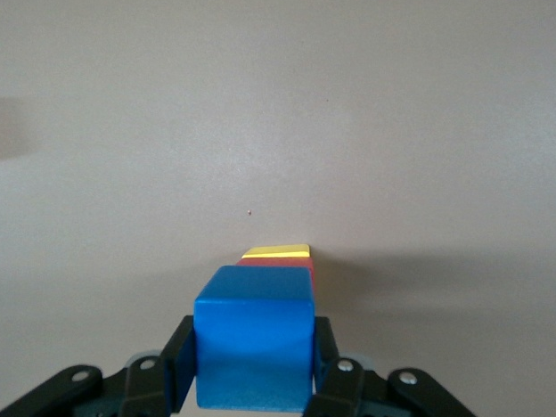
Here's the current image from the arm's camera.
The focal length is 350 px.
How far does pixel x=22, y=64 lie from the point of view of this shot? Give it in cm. 31.2 cm
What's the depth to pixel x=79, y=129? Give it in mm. 308 mm
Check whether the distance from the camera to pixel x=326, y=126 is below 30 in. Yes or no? Yes
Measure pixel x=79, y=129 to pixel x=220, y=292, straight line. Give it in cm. 24.9 cm
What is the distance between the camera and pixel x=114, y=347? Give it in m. 0.306 m
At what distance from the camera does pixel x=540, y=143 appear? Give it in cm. 27.6 cm
